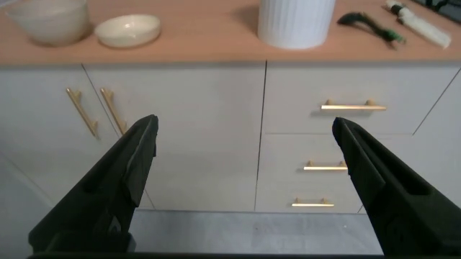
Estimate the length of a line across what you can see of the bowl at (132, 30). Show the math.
Physical size ≈ 12.6 cm
Opposite edges: (95, 30), (160, 30)
Size in the image = 160 − 95 = 65 px
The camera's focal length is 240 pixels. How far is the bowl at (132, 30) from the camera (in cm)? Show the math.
Depth = focal length × physical size ÷ size in the image = 240 × 12.6 ÷ 65 = 46.5 cm
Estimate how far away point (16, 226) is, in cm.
79.6
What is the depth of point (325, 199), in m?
0.809
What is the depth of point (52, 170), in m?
0.733
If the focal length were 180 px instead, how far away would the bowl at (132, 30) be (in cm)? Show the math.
Depth = focal length × physical size ÷ size in the image = 180 × 12.6 ÷ 65 = 34.9 cm
